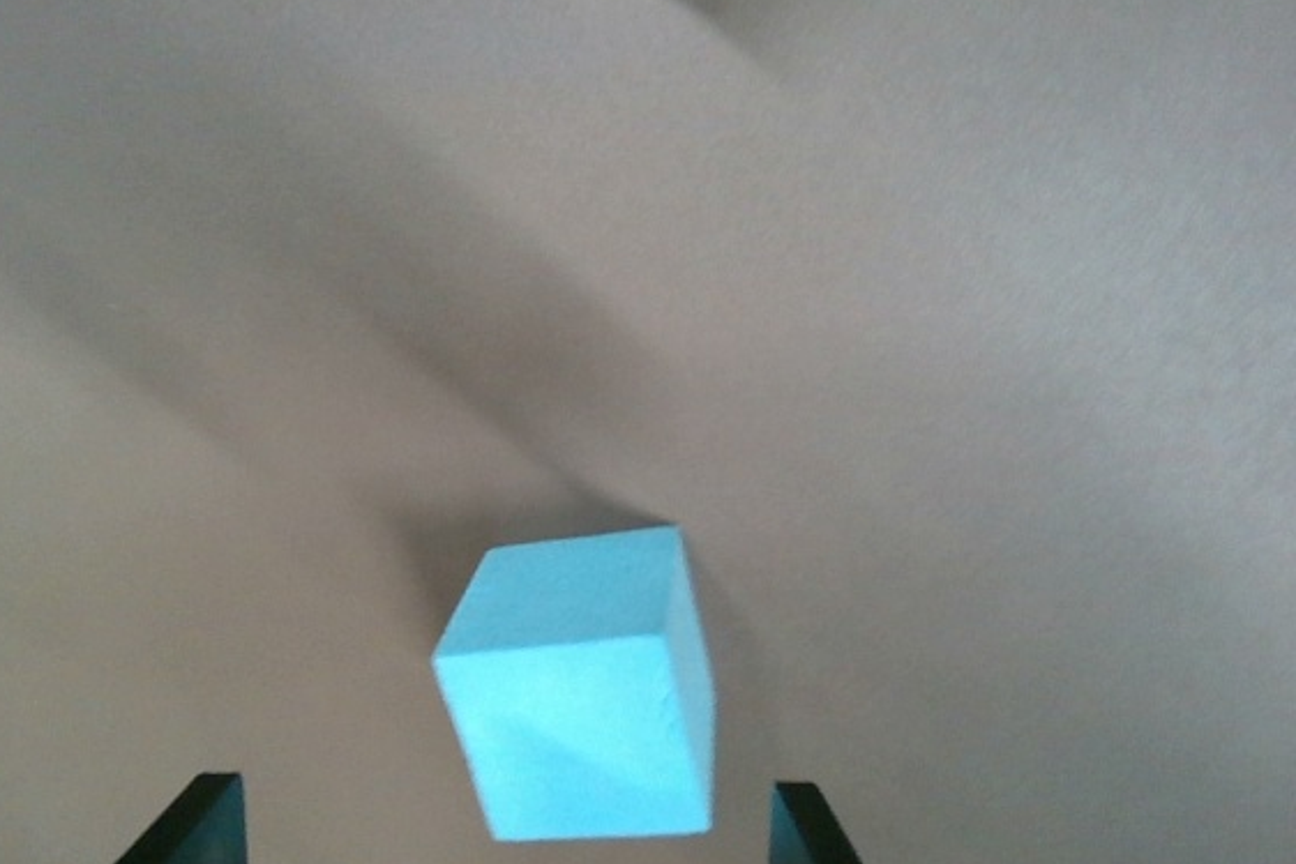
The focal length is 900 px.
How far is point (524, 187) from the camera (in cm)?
22.7
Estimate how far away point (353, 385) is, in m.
0.258
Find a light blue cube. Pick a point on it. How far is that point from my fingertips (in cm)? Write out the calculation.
Where the fingertips would meet: pixel (509, 826), depth ≈ 16.4 cm
Light blue cube: pixel (582, 687), depth ≈ 21.6 cm
Ahead = object depth - fingertip depth = 21.6 - 16.4 = 5.2 cm
Right of the fingertips ≈ 1.4 cm
Down from the fingertips ≈ -1.4 cm
Straight-line distance = sqrt(ahead^2 + right^2 + down^2) = sqrt(5.2^2 + 1.4^2 + (-1.4)^2) = 5.6 cm
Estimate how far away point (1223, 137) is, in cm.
19.6
